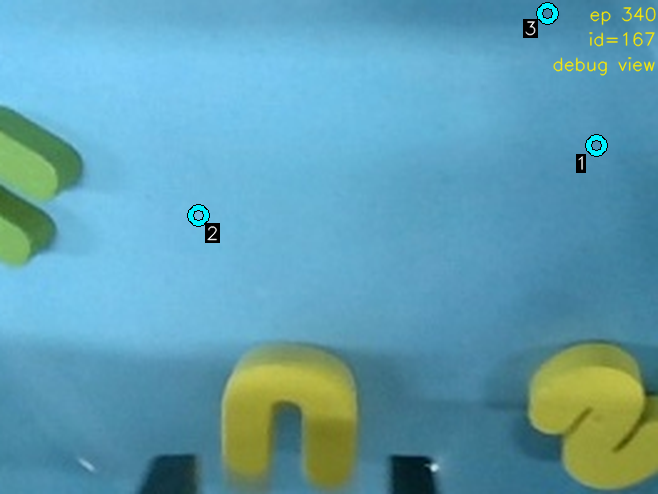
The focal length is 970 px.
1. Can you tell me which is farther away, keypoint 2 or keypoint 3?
keypoint 2
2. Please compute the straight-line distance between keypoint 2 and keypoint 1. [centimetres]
around 7 centimetres
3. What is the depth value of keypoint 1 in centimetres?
around 15 centimetres
